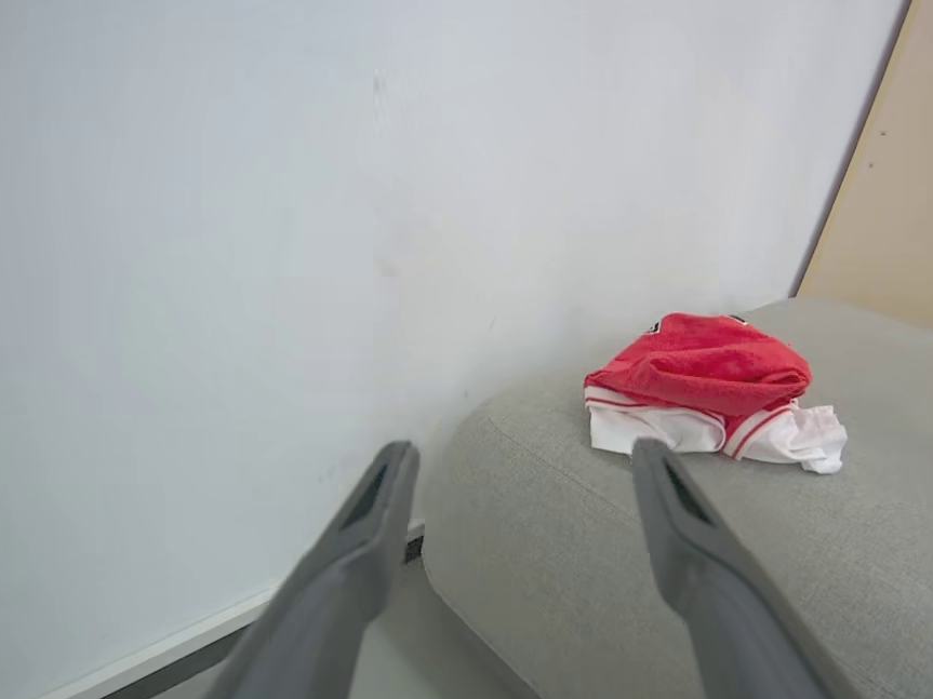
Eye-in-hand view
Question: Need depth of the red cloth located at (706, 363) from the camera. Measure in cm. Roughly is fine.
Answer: 44 cm

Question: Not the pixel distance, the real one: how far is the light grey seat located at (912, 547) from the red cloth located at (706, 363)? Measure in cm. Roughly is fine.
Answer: 21 cm

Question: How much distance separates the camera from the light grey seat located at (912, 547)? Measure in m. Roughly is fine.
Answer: 0.39 m

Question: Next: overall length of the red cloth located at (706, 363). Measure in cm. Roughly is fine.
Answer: 16 cm

